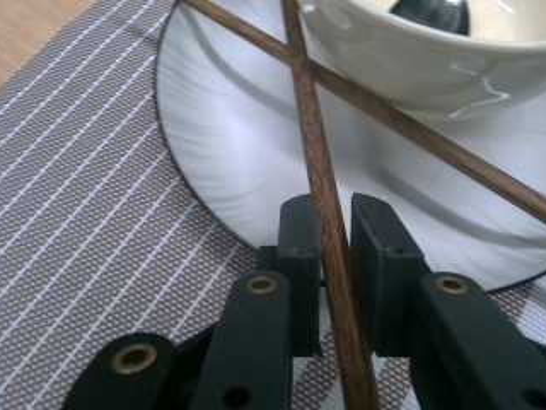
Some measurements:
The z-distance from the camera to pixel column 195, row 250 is 148 mm.
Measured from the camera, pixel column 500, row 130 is 146 mm away.
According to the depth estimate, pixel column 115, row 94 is 177 mm from the camera.
